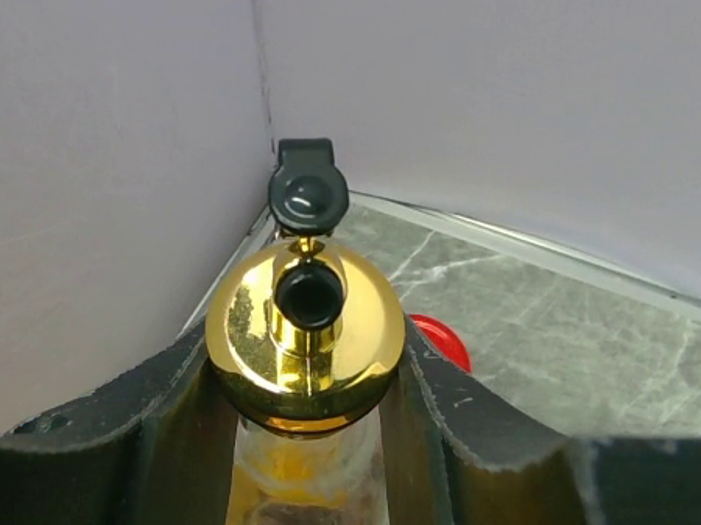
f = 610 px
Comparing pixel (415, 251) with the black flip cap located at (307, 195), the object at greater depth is pixel (415, 251).
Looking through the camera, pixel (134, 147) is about 39 cm away.
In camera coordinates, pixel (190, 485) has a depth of 9 cm.
